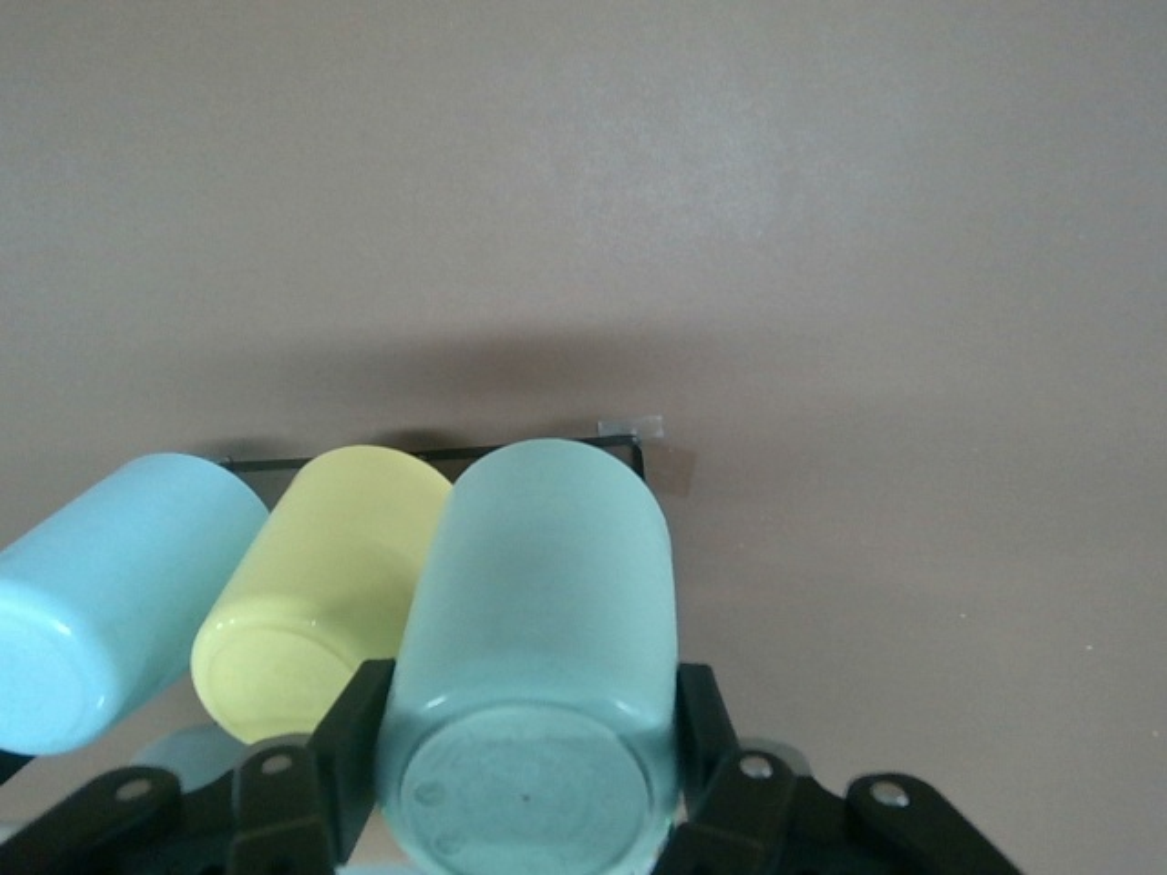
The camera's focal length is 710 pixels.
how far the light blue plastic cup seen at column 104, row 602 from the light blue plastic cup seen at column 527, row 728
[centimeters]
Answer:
15.0 cm
